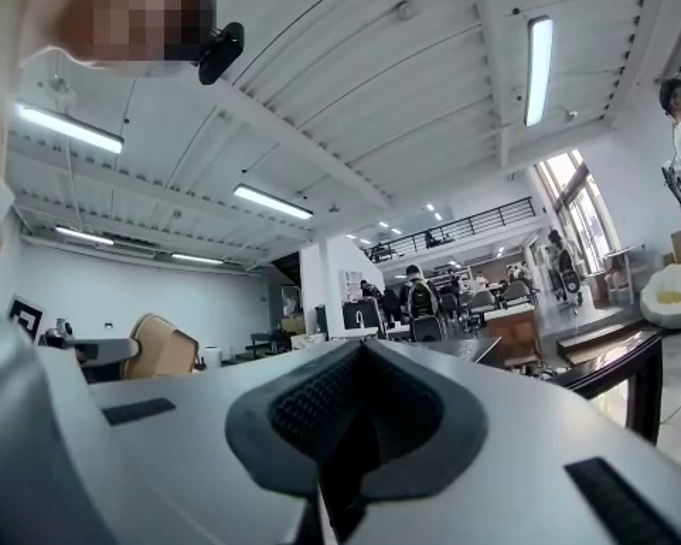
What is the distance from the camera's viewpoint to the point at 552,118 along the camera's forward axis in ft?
4.90

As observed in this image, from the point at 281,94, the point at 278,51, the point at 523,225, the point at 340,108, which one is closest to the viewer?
the point at 278,51

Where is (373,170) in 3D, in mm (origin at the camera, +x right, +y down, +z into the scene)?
(423, -1364, 2642)

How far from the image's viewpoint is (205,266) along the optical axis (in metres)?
4.68

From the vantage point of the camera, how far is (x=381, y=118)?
5.758ft

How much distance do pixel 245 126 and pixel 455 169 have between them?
2.85 metres

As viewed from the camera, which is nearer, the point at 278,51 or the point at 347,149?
the point at 278,51

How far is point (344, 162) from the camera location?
242.6cm

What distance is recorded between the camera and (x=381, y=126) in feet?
6.12

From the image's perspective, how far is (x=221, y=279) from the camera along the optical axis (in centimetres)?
492.6

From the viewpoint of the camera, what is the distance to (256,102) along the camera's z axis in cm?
145.1

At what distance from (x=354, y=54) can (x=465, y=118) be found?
55.52 inches

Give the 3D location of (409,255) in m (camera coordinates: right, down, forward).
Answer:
(1.772, -0.410, 5.312)

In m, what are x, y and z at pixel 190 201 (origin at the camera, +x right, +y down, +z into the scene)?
(-2.222, -0.949, 2.741)

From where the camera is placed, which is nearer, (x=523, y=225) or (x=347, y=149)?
(x=347, y=149)

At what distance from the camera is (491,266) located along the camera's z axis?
190.47 inches

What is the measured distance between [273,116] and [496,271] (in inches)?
229.05

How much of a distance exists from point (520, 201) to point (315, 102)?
5.05 meters

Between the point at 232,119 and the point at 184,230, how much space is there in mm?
3002

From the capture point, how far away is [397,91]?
144.0cm

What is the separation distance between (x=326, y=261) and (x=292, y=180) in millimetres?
1789

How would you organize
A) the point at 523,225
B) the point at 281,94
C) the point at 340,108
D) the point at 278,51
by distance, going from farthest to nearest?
1. the point at 523,225
2. the point at 340,108
3. the point at 281,94
4. the point at 278,51

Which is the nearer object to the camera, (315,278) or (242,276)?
(315,278)
